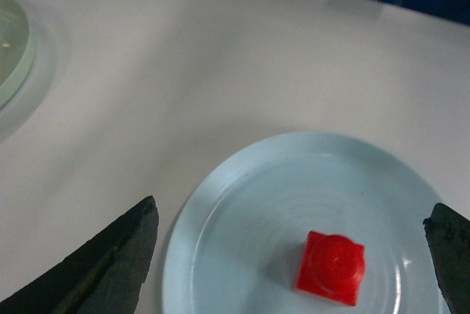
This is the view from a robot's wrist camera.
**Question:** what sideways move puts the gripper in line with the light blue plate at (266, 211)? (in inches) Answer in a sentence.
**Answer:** It's 0.3 in left.

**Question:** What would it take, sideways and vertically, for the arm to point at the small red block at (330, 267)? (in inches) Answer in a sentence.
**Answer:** Shift it 0.9 in right and 2.4 in down.

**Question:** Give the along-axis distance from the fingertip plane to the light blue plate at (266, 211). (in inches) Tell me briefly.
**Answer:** Around 3.4 in to go.

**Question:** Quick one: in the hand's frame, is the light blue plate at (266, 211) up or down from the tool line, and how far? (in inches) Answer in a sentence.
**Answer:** It's 3.3 in down.

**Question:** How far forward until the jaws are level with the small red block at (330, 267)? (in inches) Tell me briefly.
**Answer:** Estimated 1.0 in.

